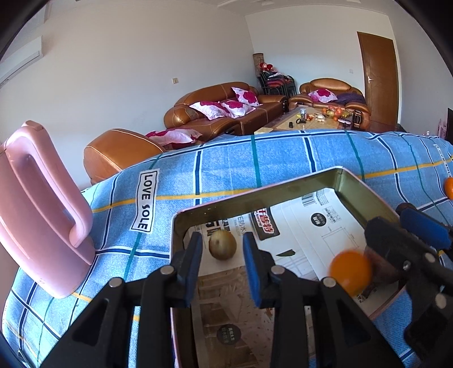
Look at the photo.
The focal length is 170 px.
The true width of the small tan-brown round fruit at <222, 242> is 3 cm.
